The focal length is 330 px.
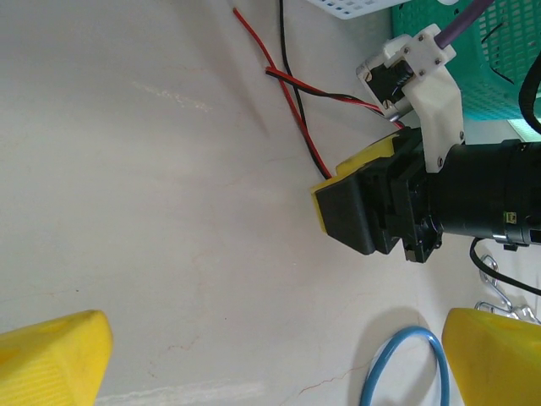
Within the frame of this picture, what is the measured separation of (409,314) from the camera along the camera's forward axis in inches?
14.08

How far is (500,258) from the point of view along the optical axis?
49.3 centimetres

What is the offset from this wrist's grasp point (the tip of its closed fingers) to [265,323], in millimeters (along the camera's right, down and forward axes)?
(-6, 59, 164)

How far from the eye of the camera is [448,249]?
0.414 meters

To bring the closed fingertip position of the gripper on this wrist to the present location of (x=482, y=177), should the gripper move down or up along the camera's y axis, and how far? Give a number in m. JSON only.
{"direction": "up", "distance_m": 0.049}

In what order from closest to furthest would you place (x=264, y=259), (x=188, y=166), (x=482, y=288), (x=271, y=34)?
(x=188, y=166) → (x=264, y=259) → (x=271, y=34) → (x=482, y=288)

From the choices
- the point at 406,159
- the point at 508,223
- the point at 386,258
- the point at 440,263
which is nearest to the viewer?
the point at 508,223

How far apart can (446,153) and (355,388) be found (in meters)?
0.230

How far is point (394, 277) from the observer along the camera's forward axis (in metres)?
0.350

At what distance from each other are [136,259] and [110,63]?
0.127 meters

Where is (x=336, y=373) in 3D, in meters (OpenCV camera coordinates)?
(0.057, 0.151, 0.292)

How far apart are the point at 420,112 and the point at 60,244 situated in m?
0.215

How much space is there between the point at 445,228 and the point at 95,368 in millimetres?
194

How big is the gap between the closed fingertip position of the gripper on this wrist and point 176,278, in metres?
0.146

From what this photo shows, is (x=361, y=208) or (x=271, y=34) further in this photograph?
(x=271, y=34)

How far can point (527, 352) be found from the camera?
6.7cm

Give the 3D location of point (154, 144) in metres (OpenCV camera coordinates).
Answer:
(-0.079, -0.039, 0.224)

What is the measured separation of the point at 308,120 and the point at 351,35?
0.124m

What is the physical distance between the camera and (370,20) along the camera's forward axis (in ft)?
1.220

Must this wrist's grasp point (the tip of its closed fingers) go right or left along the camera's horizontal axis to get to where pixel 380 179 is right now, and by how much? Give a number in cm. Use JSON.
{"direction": "right", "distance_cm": 6.3}

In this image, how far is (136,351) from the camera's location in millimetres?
205

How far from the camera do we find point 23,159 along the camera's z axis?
7.20 inches

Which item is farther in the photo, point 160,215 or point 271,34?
point 271,34

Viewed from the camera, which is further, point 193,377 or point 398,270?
point 398,270

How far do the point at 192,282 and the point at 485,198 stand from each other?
7.35 inches

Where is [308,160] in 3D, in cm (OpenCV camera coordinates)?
(3.4, -3.8, 30.0)

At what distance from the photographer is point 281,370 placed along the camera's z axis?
0.860ft
